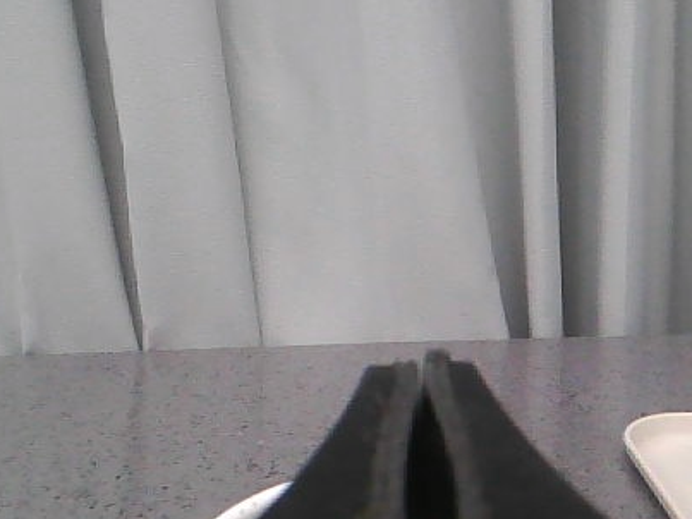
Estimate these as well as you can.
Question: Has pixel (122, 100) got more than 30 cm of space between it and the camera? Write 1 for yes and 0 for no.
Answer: 1

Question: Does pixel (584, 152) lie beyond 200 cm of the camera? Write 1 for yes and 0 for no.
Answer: 0

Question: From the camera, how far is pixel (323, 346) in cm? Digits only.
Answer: 64.3

